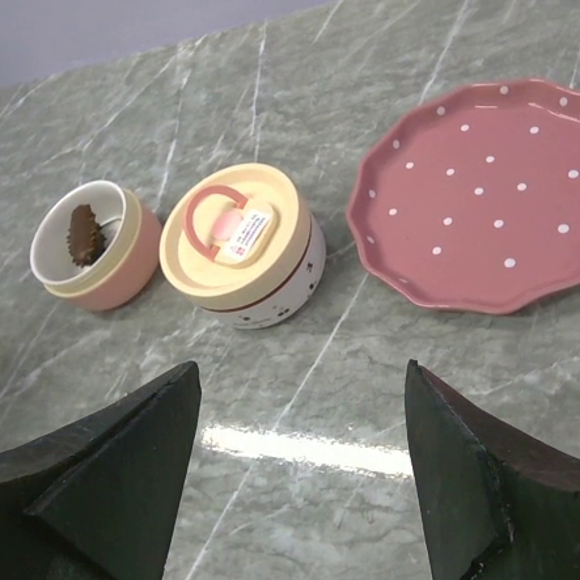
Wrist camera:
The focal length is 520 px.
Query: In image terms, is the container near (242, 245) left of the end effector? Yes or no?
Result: Yes
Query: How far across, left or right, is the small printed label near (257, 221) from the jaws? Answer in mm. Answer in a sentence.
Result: The left/right displacement of the small printed label near (257, 221) relative to the tool tip is 39mm to the left.
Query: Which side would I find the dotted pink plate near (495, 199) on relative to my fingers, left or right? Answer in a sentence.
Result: The lateral correction needed for the dotted pink plate near (495, 199) is to the right.
